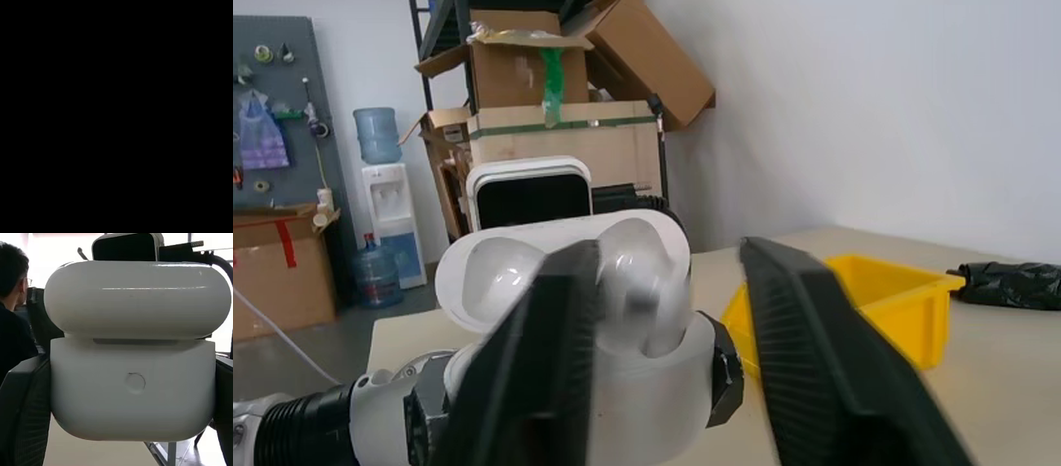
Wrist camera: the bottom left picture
the case located at [133, 382] width across:
0.049 meters.
